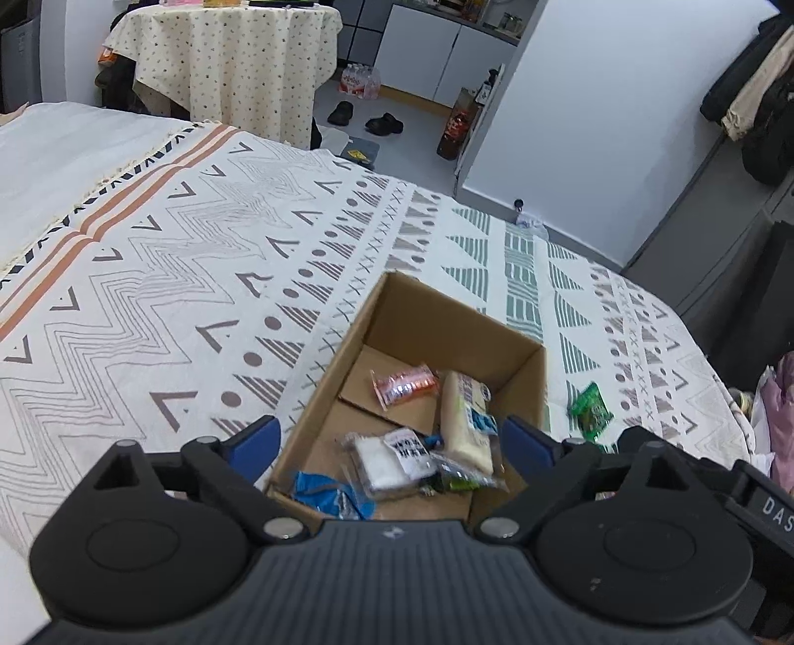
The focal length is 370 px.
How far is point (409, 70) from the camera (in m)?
2.118
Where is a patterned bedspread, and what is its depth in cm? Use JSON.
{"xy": [149, 278], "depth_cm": 34.4}
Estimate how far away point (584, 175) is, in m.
1.316
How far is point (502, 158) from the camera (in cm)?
137.3
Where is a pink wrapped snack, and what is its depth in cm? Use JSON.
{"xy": [405, 385], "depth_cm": 32.0}
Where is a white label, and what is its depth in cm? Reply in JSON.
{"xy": [392, 457], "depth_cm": 26.4}
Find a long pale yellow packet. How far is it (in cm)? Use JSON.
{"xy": [467, 422], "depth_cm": 27.3}
